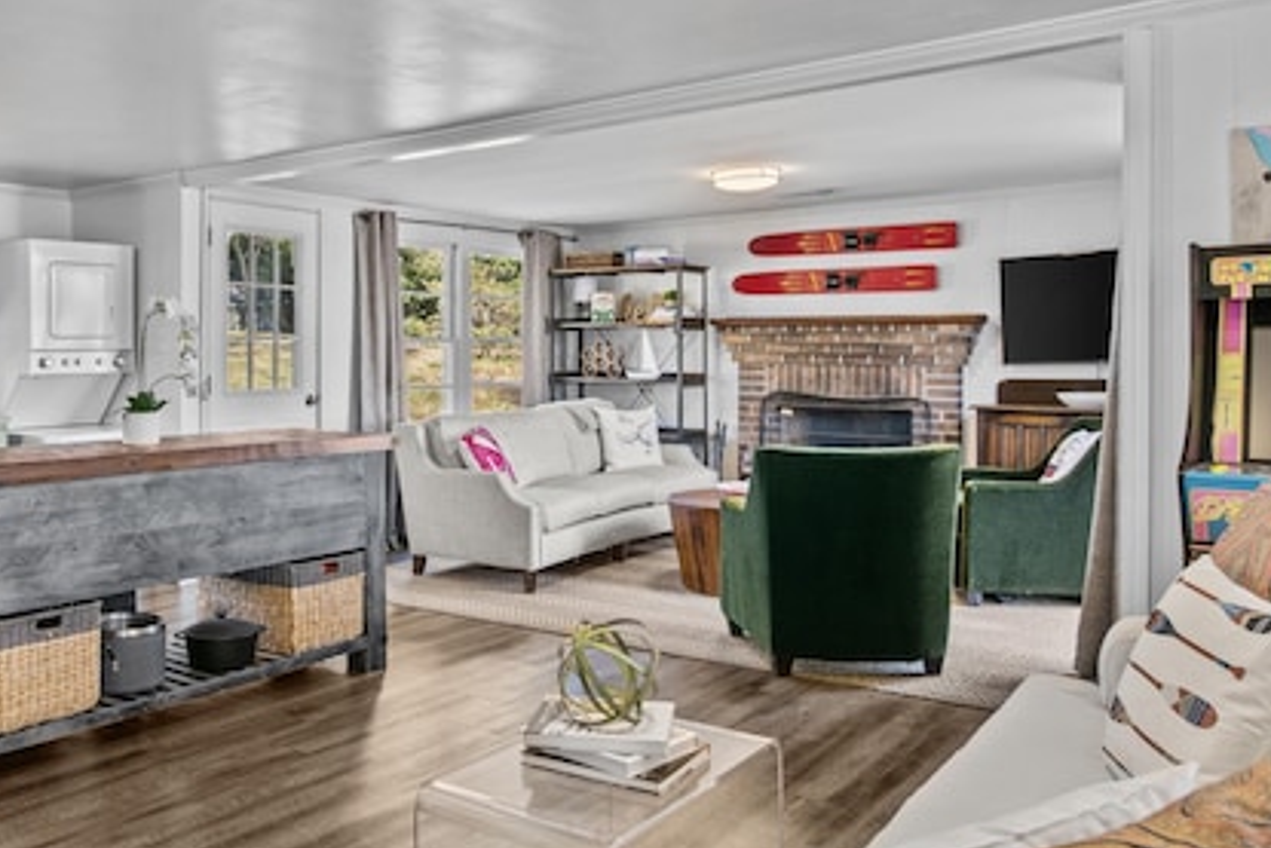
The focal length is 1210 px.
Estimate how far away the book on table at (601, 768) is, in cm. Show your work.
Edge pixels: (521, 761), (709, 746)
Real size ≈ 36.2 cm
Size in pixels = √((709 − 521)² + (761 − 746)²) = 189 px
Depth = focal length × real size / size in pixels = 1210 × 36.2 / 189 = 231.8 cm
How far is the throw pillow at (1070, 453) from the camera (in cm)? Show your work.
Edge pixels: (1090, 429), (1041, 484)
Real size ≈ 36.5 cm
Size in pixels = √((1090 − 1041)² + (484 − 429)²) = 74 px
Depth = focal length × real size / size in pixels = 1210 × 36.5 / 74 = 596.8 cm
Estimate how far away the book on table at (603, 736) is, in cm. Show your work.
Edge pixels: (527, 724), (675, 730)
Real size ≈ 29.0 cm
Size in pixels = √((675 − 527)² + (730 − 724)²) = 148 px
Depth = focal length × real size / size in pixels = 1210 × 29.0 / 148 = 237.1 cm
